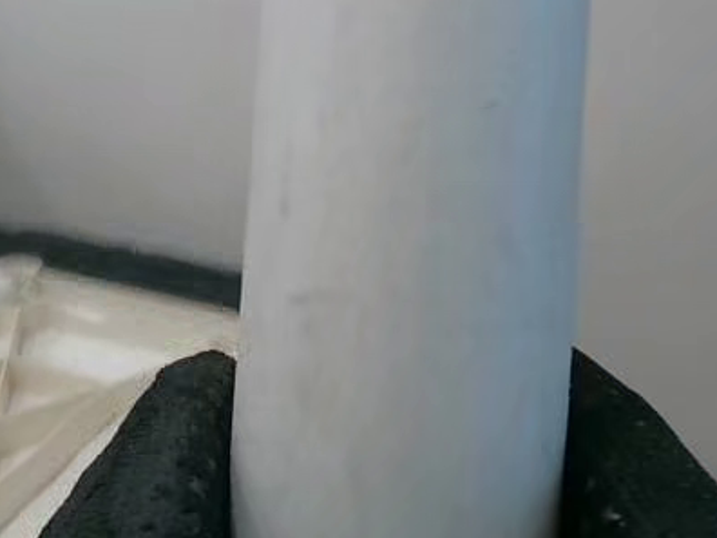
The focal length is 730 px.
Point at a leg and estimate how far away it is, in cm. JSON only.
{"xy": [410, 312], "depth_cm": 6.2}
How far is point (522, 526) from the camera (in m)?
0.065
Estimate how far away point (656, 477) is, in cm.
6.1
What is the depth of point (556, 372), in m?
0.067
